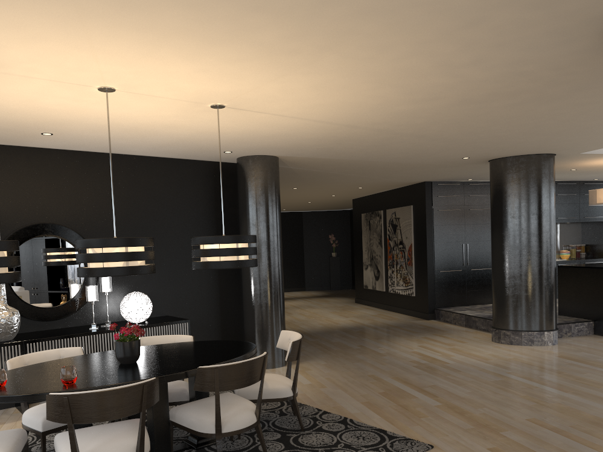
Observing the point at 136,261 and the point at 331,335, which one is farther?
the point at 331,335

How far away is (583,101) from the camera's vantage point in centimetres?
476

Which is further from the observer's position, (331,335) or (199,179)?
(331,335)

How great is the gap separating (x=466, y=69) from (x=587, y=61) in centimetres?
79

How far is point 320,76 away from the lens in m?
3.79

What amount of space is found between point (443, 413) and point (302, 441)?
142 cm

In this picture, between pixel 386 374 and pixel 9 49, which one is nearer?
pixel 9 49

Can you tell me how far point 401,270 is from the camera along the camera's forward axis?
451 inches

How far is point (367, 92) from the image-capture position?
421 cm

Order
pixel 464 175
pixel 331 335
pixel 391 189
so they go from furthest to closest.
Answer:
pixel 391 189
pixel 464 175
pixel 331 335

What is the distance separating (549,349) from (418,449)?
14.0 ft

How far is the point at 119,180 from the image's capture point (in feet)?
20.8

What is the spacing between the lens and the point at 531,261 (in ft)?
24.9

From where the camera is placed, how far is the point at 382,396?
17.5ft

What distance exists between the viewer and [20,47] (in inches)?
121

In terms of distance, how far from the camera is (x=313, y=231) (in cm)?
1835

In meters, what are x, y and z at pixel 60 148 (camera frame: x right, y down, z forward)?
(-2.64, -0.84, 5.94)

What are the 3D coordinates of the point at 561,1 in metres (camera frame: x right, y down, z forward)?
(1.29, -1.11, 2.76)

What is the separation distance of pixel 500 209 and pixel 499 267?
85 cm

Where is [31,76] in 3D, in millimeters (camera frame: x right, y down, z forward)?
(-1752, -962, 3564)

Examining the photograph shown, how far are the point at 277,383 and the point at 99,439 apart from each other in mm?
1591

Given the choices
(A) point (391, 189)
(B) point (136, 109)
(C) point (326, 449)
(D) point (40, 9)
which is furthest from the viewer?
(A) point (391, 189)

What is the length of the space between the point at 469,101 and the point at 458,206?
6366mm
